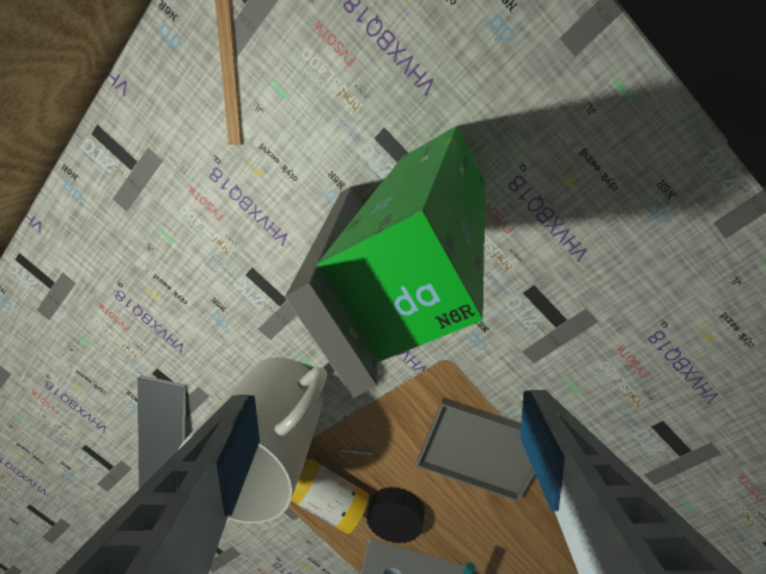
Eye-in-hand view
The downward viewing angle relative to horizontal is 63 degrees.
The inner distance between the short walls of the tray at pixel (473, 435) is 97 millimeters.
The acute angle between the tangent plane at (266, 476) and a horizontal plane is 86 degrees.
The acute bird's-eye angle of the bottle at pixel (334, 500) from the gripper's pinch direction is 33 degrees.
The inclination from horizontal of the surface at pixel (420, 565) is 90 degrees.
